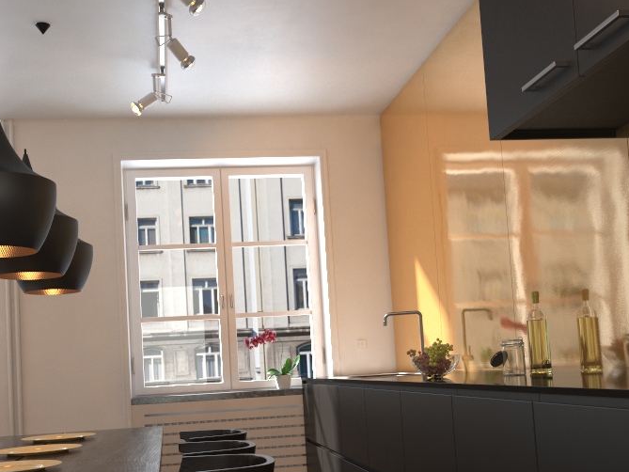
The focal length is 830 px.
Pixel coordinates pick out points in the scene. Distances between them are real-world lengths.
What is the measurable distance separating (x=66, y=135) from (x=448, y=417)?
3.99 m

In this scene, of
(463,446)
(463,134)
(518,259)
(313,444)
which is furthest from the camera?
(313,444)

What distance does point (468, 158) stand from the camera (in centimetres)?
452

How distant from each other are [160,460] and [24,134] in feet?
12.0

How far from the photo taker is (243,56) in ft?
16.2

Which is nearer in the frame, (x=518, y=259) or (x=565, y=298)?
(x=565, y=298)

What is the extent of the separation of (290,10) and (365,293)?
7.73 ft

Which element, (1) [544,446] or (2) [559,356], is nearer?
(1) [544,446]

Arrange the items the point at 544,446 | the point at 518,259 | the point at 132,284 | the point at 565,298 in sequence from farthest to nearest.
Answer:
the point at 132,284, the point at 518,259, the point at 565,298, the point at 544,446

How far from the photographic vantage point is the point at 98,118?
19.3 feet

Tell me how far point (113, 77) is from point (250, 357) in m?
51.3

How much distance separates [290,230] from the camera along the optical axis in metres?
55.0

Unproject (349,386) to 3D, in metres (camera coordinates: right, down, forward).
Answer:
(0.19, 0.81, 4.42)

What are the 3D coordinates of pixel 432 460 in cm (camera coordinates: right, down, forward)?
(43, 81, 298)

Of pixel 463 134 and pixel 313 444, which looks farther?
pixel 313 444

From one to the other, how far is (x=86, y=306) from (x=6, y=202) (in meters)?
3.20

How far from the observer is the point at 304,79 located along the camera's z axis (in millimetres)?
5397

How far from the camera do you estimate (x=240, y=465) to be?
292cm

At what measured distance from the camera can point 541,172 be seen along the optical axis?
3.68 m

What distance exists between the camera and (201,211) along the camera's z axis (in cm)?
5748

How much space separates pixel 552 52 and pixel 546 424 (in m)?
1.11

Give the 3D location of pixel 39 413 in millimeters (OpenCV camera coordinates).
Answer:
(-1868, 1203, 5523)

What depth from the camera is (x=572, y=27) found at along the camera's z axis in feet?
7.92
